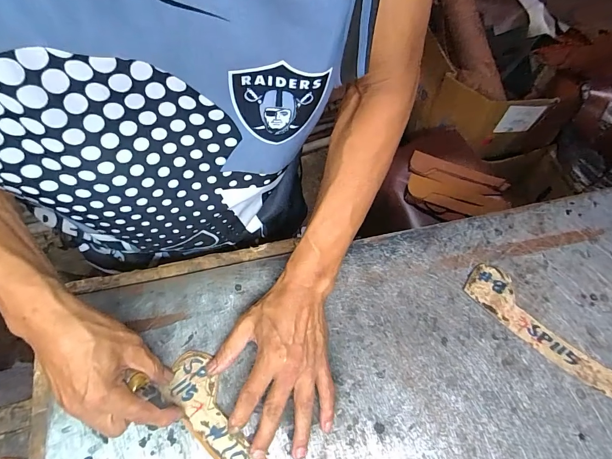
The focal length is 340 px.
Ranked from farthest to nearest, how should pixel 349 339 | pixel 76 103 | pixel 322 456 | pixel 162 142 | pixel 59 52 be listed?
pixel 349 339
pixel 322 456
pixel 162 142
pixel 76 103
pixel 59 52

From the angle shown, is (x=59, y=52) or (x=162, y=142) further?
(x=162, y=142)

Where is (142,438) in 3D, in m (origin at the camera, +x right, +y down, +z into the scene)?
(-0.162, 0.205, 0.331)

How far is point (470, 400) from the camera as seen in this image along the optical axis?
0.36 m

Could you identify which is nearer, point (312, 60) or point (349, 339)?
point (312, 60)

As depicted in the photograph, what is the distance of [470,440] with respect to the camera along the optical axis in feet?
1.14

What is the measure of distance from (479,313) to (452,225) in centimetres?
11.0

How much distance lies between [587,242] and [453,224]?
0.16 m

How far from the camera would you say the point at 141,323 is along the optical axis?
369 mm

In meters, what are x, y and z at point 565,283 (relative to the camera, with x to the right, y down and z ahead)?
(0.306, 0.063, 0.419)

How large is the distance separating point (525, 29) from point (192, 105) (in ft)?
5.32

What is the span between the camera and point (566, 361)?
0.38 m

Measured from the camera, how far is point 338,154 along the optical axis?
346 mm

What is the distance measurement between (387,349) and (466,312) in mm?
103

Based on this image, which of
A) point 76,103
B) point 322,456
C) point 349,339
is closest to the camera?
point 76,103

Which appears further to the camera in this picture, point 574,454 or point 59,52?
point 574,454

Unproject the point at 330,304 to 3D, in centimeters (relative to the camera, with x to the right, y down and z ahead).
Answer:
(2.7, 8.6, 39.5)

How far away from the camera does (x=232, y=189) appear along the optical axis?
310 mm

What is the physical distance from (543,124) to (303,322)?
4.705ft

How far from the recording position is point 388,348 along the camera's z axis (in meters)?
0.38

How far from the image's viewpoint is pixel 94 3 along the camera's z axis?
0.505 ft

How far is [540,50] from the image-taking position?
1.40 m

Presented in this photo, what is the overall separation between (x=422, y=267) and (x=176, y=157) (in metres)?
0.31
